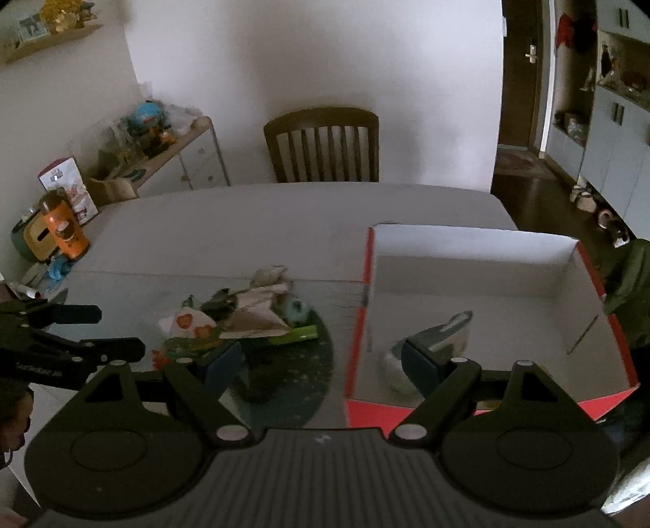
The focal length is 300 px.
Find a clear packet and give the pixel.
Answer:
(458, 334)

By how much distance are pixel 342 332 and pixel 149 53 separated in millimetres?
1333

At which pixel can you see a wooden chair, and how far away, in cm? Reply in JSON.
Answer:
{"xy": [323, 146], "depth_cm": 111.7}

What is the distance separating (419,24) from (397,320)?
103.4 cm

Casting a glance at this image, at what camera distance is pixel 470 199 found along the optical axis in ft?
1.793

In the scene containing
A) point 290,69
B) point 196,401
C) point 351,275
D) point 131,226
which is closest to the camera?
point 196,401

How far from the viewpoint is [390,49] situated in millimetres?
847

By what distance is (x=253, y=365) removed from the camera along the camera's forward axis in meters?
0.345

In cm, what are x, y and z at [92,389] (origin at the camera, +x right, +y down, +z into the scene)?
(-6.4, 3.2, 6.0)

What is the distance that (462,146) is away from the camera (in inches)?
41.88

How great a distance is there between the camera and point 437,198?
56.3 centimetres

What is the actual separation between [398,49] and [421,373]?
1.131 meters

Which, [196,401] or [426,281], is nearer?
[196,401]

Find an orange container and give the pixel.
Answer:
(65, 232)

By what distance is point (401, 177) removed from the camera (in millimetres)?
1203

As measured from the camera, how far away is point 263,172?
1.233m

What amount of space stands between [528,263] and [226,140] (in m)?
1.186

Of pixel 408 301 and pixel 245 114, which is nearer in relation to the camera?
pixel 408 301

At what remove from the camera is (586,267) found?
0.868 feet

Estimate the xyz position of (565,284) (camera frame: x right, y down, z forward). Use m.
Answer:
(0.315, 0.017, 0.309)
